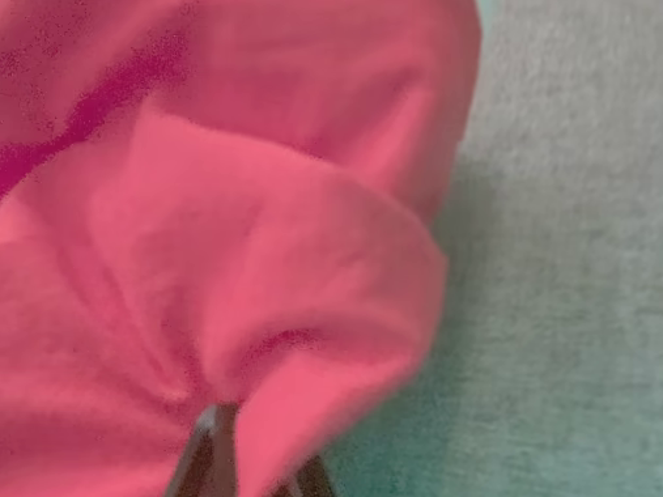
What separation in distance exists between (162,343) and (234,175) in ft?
0.091

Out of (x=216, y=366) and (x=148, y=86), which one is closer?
(x=216, y=366)

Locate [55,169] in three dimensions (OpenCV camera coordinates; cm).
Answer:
(-5.1, -1.5, 11.8)

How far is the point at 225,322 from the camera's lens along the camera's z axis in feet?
0.304

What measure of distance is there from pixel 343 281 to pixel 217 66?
0.143ft

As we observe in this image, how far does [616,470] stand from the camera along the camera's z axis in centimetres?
9.6

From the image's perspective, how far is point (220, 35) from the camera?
0.347 ft

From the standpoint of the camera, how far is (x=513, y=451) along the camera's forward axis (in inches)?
4.01

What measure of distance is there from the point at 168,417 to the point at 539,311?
0.065 meters

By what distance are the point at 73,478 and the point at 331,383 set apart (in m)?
0.041

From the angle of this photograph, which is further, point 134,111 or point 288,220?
point 134,111

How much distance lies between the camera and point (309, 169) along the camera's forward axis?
0.304ft

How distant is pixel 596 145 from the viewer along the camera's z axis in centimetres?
13.3

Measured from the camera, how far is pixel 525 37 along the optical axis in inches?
6.25

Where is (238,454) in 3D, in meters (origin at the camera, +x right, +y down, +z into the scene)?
(-0.012, 0.027, 0.080)

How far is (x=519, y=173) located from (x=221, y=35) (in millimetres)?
63

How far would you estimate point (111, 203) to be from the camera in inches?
4.26

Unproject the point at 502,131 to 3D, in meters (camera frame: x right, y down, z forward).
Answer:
(0.034, -0.023, 0.143)

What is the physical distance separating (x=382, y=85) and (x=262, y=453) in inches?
2.22

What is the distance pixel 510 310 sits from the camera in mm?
117

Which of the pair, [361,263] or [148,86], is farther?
[148,86]
